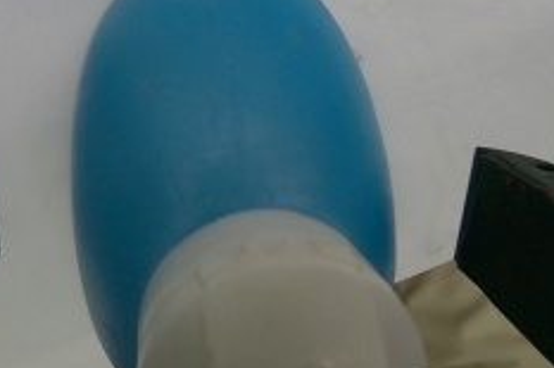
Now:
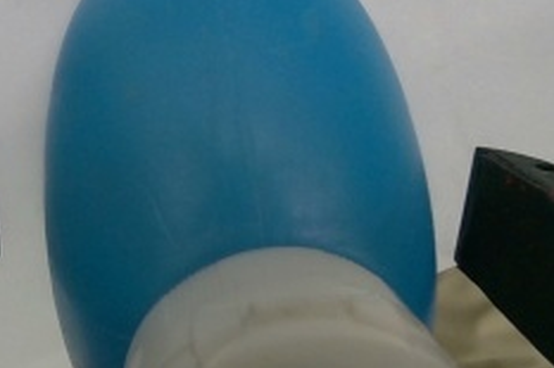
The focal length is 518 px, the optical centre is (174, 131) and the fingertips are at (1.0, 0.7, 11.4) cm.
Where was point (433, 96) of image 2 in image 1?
[416, 104]
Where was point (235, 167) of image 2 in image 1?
[230, 147]
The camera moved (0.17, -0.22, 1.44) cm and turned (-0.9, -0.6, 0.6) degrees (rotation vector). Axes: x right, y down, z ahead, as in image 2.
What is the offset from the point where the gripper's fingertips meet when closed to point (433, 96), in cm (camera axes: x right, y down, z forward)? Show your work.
In image 1: (416, 104)
Lens distortion: small, but the parallax is too slight for a reliable depth
Depth ≈ 23.5 cm
Right of the camera ≈ 11.9 cm
Down from the camera ≈ -1.6 cm
From the fingertips = (right, down, depth) - fingertips = (11.9, -1.6, 23.5) - (1.0, 0.7, 11.4) = (10.9, -2.3, 12.1) cm
Between the fingers? no
